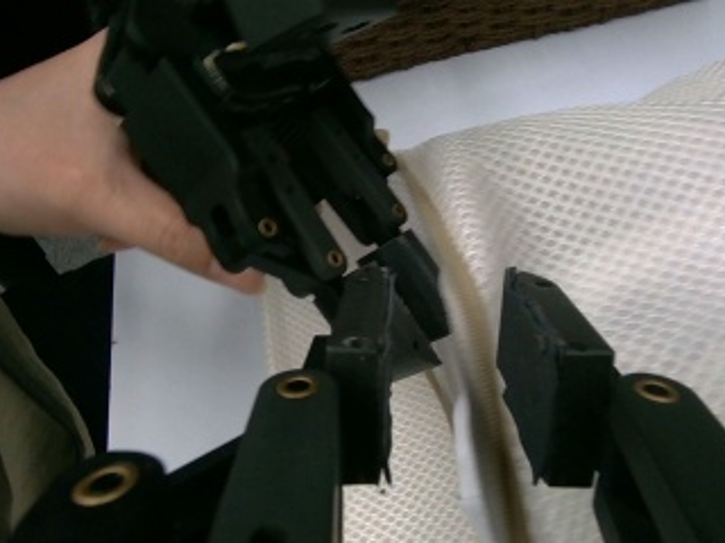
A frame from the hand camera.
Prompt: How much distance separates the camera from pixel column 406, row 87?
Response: 34.4 cm from the camera.

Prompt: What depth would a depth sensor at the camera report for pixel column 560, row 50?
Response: 33.7 cm, roughly.

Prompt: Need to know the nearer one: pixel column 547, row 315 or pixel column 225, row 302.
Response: Pretty sure it's pixel column 547, row 315.

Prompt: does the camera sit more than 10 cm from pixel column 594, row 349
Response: No

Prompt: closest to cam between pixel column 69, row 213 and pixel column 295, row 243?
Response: Closer: pixel column 295, row 243

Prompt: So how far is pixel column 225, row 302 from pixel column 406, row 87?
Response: That's roughly 19.2 cm.

